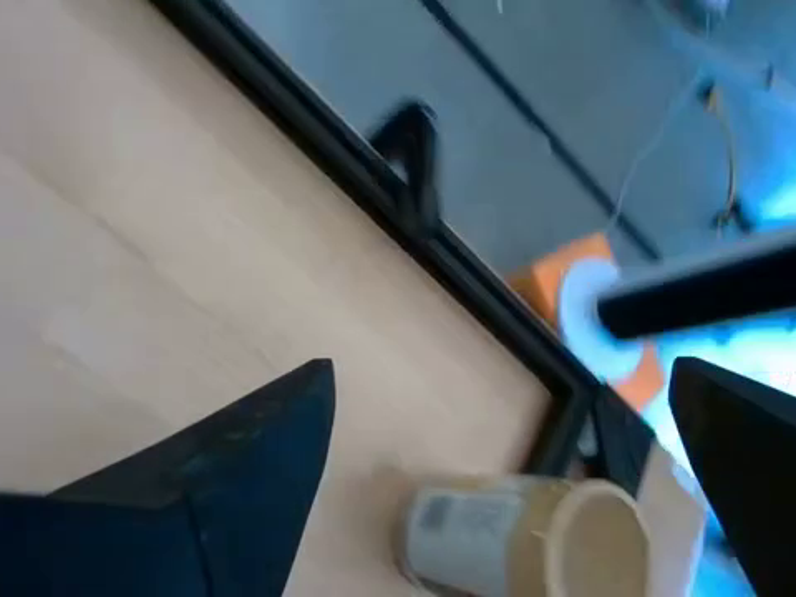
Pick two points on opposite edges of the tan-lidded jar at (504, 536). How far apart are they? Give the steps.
True span: about 11.8 cm
Edge pixels: (398, 536), (647, 536)
Apparent span = 647 - 398 = 249 px
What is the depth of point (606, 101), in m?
2.091
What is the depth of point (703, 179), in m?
2.386
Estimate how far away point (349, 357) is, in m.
0.281
